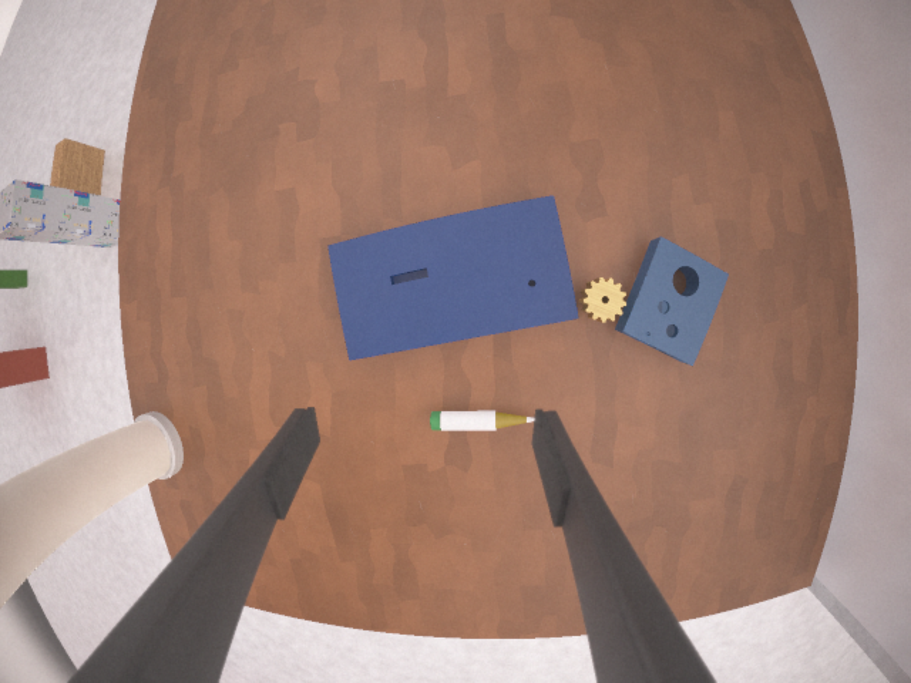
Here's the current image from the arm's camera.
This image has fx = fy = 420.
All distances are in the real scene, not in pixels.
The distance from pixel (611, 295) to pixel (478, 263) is 4.7 in.
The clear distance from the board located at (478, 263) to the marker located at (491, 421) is 2.4 in.
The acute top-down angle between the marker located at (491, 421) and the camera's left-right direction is 3 degrees.
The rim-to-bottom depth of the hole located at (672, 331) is 0.3 in.
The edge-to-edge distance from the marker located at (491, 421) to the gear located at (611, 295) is 4.1 in.
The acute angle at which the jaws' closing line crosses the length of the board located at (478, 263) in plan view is 11 degrees.
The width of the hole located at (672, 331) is 0.5 in.
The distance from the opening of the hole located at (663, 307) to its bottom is 0.2 in.
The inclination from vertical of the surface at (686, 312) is 90 degrees.
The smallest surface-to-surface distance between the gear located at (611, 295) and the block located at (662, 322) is 0.2 in.
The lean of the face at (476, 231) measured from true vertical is 90 degrees.
